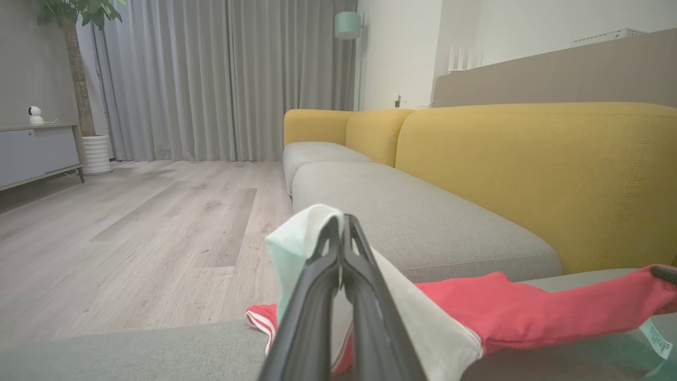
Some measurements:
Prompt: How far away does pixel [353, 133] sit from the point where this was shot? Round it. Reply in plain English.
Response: 2.4 m from the camera.

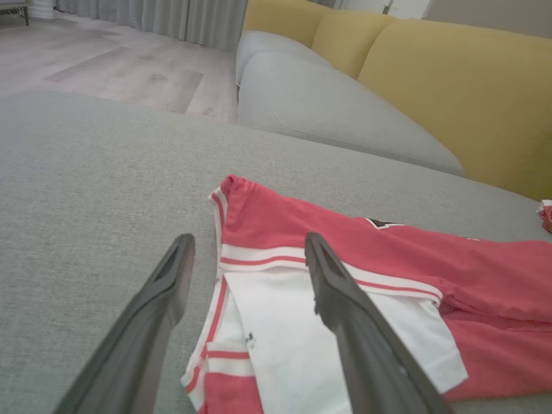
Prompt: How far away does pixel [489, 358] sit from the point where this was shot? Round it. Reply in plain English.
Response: 0.2 m from the camera.

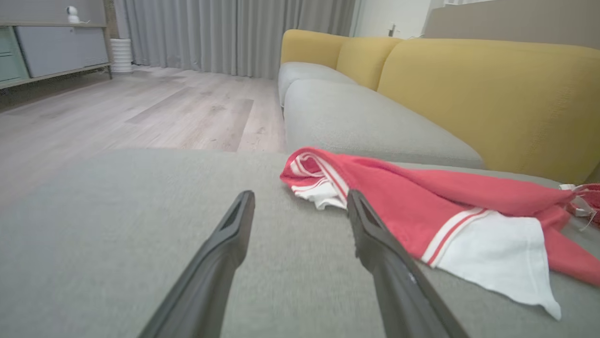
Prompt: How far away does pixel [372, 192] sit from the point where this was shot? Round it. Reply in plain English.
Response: 0.3 m from the camera.

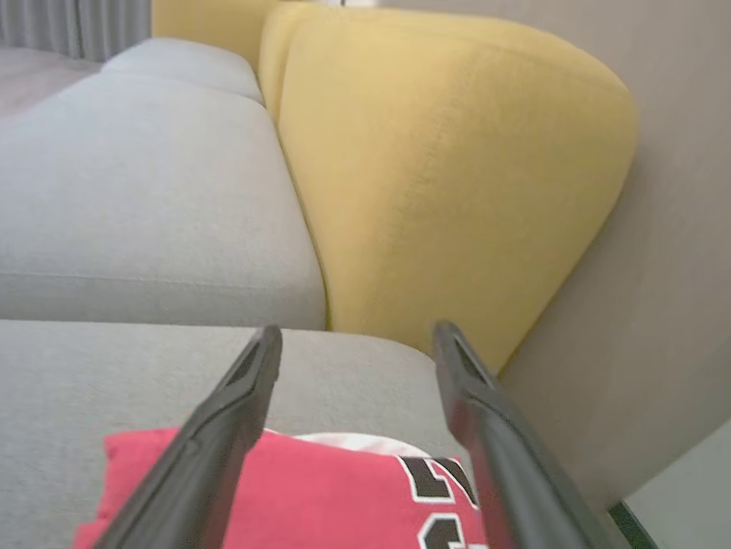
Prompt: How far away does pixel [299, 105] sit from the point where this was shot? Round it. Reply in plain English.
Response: 1.0 m from the camera.

